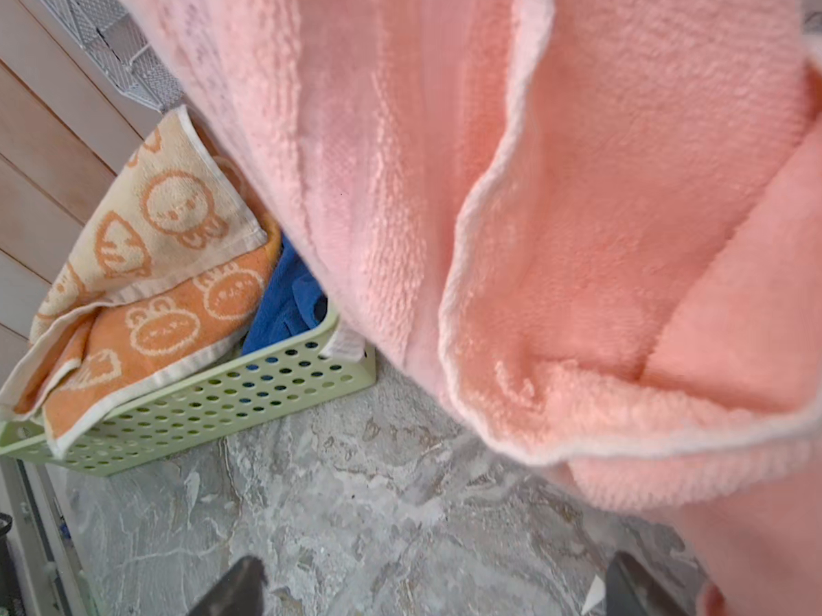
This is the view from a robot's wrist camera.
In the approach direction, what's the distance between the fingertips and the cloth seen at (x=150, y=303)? About 0.285 metres.
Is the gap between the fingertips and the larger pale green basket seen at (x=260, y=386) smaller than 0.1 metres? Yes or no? No.
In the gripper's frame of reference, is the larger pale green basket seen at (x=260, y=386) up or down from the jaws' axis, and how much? 0.098 metres down.
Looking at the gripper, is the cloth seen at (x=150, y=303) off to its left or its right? Left.
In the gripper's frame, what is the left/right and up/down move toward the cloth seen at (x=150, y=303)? 0.229 metres left and 0.074 metres down.
